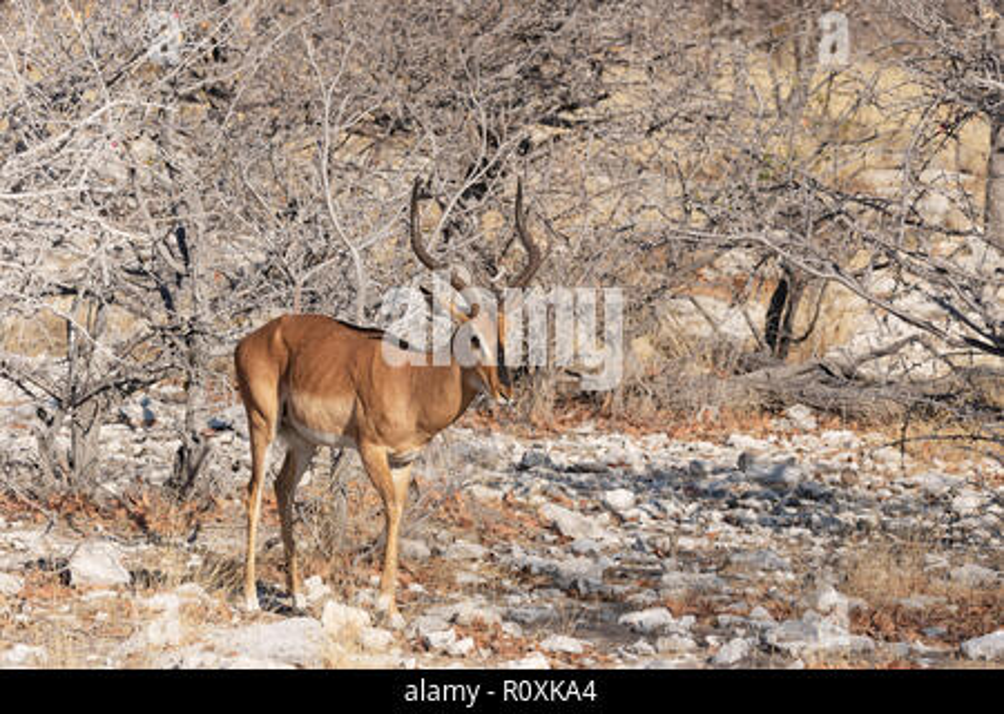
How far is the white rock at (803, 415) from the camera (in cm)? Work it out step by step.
Endpoints: (786, 417), (815, 417)
Actual size ~ 29.4 cm
Size in pixels = 815 - 786 = 29 px
Focal length ~ 1510 px
Distance from the camera = focal length * actual size / size in pixels = 1510 * 29.4 / 29 = 1530.8 cm
